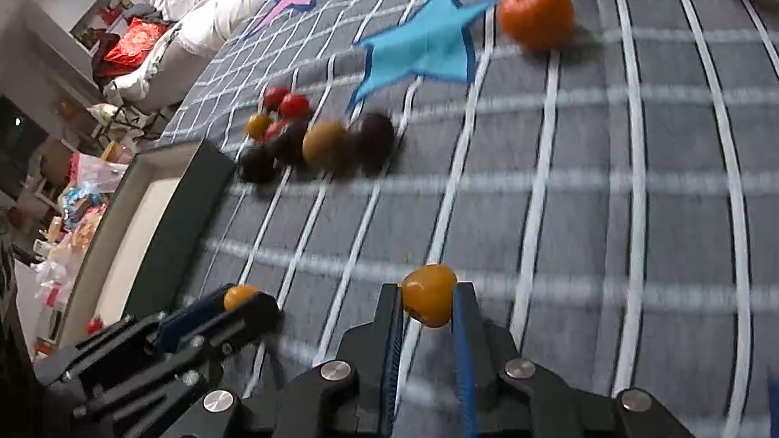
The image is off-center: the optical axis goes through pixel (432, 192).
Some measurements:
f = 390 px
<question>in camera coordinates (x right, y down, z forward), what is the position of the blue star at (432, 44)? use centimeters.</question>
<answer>(0.5, -9.4, 22.0)</answer>
